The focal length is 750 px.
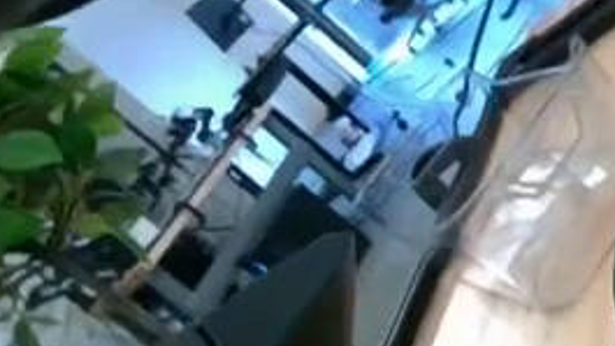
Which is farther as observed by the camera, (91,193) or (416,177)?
(416,177)

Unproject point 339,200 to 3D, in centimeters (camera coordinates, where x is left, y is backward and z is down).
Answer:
(-18.0, -399.5, 14.4)

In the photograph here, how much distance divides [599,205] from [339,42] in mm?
4492

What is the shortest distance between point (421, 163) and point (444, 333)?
0.273 m

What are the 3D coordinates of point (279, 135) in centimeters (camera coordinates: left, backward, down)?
(13.6, -405.2, -20.0)

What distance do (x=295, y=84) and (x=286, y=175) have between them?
2.660 feet

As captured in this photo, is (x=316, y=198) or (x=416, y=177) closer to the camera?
(x=416, y=177)

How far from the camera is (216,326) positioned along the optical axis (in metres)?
0.078

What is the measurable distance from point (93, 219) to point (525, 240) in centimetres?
28.1

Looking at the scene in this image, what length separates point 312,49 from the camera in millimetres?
4845

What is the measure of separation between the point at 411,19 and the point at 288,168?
5.295 feet

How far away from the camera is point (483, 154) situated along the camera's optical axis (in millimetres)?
810

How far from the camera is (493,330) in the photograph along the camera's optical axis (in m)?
0.550

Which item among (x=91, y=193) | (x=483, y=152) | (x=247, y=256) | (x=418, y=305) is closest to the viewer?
(x=91, y=193)

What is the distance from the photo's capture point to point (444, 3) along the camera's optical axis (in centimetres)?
477.1

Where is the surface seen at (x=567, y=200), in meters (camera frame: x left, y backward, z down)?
(-0.177, -0.496, 0.019)

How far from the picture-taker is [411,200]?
2.725 feet

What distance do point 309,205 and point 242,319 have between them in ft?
11.539

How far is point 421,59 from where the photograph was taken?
15.482ft

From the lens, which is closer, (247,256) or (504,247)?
(504,247)

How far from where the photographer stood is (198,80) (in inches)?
174.70

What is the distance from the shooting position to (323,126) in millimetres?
4383

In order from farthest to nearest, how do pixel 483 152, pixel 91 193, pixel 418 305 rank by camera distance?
pixel 483 152
pixel 418 305
pixel 91 193
